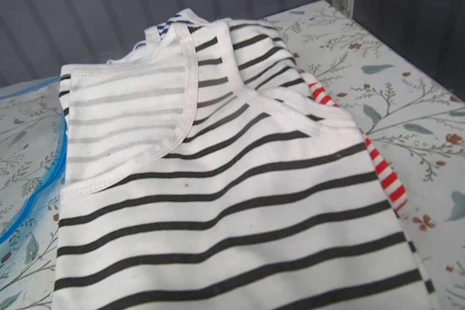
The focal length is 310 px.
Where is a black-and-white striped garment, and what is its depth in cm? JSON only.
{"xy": [233, 248], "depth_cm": 15.4}
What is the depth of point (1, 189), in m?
0.335
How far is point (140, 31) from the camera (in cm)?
52.3
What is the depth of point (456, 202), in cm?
21.5
